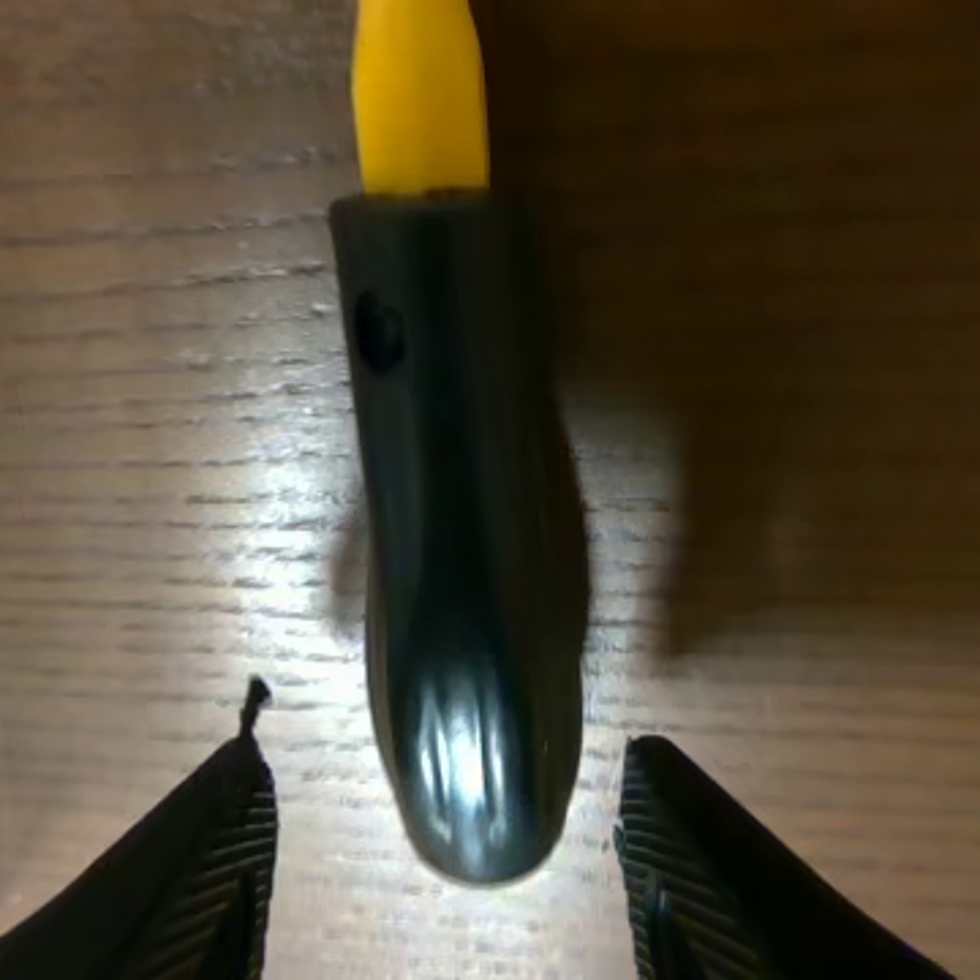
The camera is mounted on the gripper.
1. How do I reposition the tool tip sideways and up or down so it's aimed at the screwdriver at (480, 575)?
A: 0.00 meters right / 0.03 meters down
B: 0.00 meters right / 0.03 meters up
B
